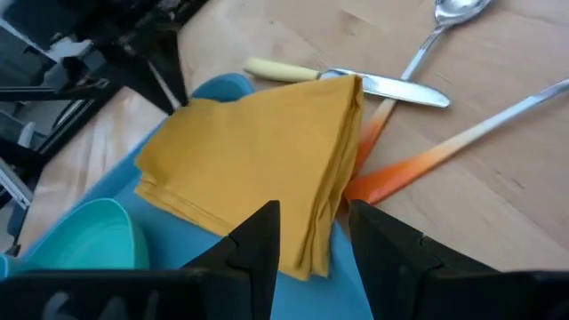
If an outpainting tool extended the scene outward past the spoon @ (x=449, y=13), away from the pale handle @ (x=276, y=68), which border would grow, right or left? Right.
Of the orange handle @ (x=427, y=164) and the pale handle @ (x=276, y=68), is the pale handle @ (x=276, y=68) the one that isn't nearer the camera? Yes.
To tow the orange handle @ (x=427, y=164) toward the nearer side edge of the picture, do you pull it right? Yes.
Does hugging the left side of the frame give more or less clearance from the spoon @ (x=449, y=13) than hugging the right side? More.
After a left-right flip of the image, is the orange handle @ (x=427, y=164) to the left or right of the pale handle @ (x=276, y=68)? Left.
Imagine walking toward the camera from a point far beyond both objects along its line of sight. Which would you reach second, the orange handle @ (x=427, y=164) or the pale handle @ (x=276, y=68)? The orange handle.
